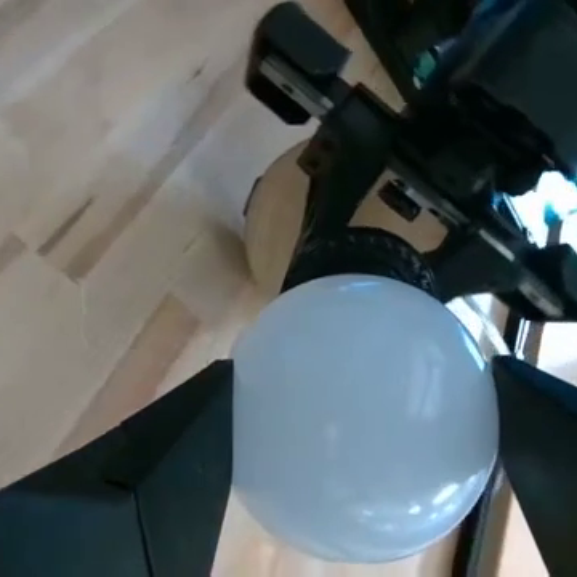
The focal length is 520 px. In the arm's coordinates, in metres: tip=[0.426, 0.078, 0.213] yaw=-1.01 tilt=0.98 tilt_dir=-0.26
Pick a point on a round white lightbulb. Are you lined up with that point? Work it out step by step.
Round white lightbulb: at (363, 420)
Where the gripper would land if it went straight down: (371, 377)
Gap right in the picture ≈ -0.015 m
Gap up in the picture ≈ -0.009 m
Picture right, in the arm's axes = (cos(yaw), sin(yaw)) = (cos(-1.01), sin(-1.01)) = (0.532, -0.847)
Picture up, in the arm's axes = (-sin(yaw), cos(yaw)) = (0.847, 0.532)
Move = gap right × picture right + gap up × picture up = -0.015 × (0.532, -0.847) + (-0.009) × (0.847, 0.532) = (-0.016, 0.008) m
Target = tip + move = (0.426, 0.078) + (-0.016, 0.008) = (0.410, 0.086) m
Length of the move = √((-0.016)² + 0.008²) = 0.018 m
Lined up (within 0.02 m)? 0.018 < 0.02, so yes
